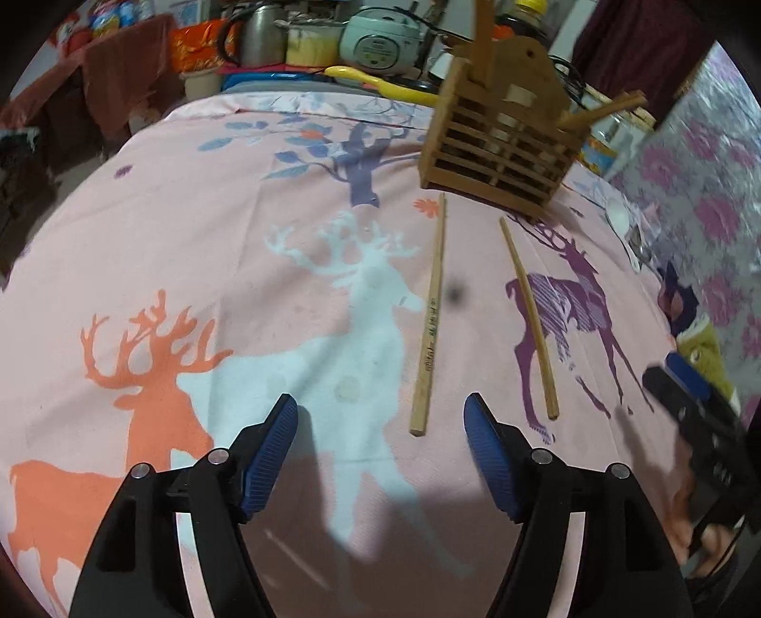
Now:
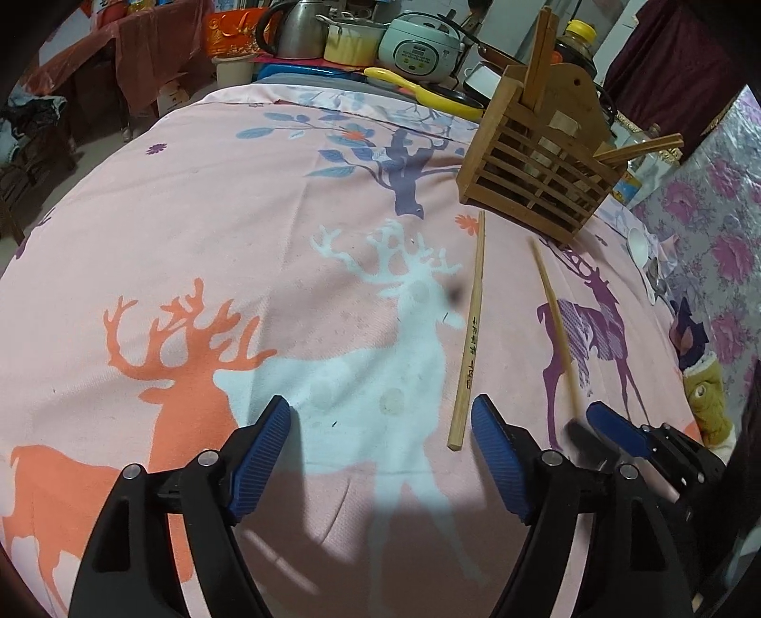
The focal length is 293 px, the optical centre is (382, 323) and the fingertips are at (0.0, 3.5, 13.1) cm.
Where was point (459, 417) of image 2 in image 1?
[419, 400]
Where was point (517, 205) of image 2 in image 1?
[480, 183]
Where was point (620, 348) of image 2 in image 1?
[603, 318]
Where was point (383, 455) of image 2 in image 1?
[341, 444]
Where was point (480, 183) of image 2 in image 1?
[439, 165]
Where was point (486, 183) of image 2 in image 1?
[446, 165]
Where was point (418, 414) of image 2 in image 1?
[376, 400]
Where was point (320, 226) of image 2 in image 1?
[274, 226]
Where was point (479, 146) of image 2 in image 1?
[434, 129]
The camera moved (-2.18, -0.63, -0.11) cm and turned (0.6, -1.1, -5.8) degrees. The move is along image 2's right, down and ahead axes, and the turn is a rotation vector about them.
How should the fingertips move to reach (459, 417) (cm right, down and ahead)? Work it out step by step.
Same point in image 1: (419, 400)
Lens distortion: too large to triangulate
Depth ~ 14.2 cm
Right of the camera ~ 4.0 cm
Down from the camera ~ 4.8 cm
Offset = (right, down, depth) - fingertips = (4.0, 4.8, 14.2) - (0.0, 3.5, 13.1) = (4.0, 1.3, 1.1) cm
Between the fingers? maybe
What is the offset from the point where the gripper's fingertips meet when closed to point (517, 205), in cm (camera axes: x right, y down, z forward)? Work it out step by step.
Same point in image 1: (480, 183)
Lens distortion: too large to triangulate
Depth ~ 25.8 cm
Right of the camera ~ 13.8 cm
Down from the camera ~ -12.1 cm
Offset = (right, down, depth) - fingertips = (13.8, -12.1, 25.8) - (0.0, 3.5, 13.1) = (13.8, -15.6, 12.7) cm
Between the fingers? no
